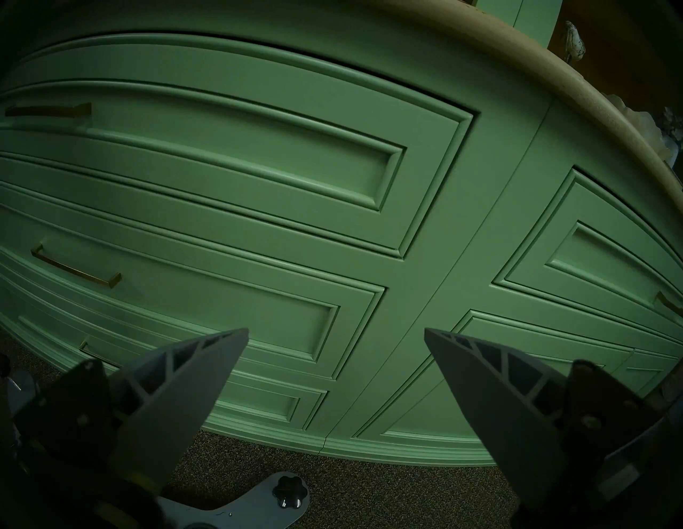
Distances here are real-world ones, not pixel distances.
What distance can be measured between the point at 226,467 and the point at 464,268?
0.626 meters

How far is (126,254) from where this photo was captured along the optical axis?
0.307 metres

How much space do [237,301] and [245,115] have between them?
8.96 inches

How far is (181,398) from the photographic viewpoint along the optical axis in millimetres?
68

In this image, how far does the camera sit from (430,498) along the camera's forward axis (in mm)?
534

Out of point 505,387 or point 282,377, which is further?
point 282,377

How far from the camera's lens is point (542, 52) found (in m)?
0.133

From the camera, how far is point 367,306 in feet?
1.060

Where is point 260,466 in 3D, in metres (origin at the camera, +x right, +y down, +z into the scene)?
(-0.170, 0.453, 0.516)

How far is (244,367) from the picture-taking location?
420 mm

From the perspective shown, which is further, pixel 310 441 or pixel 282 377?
pixel 310 441

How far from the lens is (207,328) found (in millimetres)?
376

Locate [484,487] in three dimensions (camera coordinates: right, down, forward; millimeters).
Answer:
(399, 611, 569)

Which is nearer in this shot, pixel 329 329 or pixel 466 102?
pixel 466 102

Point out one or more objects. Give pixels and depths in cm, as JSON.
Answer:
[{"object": "green drawer fronts", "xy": [259, 177], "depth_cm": 24.3}]

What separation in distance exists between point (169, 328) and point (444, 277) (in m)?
0.400

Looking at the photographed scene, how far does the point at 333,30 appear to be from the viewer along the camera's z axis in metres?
0.167

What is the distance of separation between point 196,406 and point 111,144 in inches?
11.60
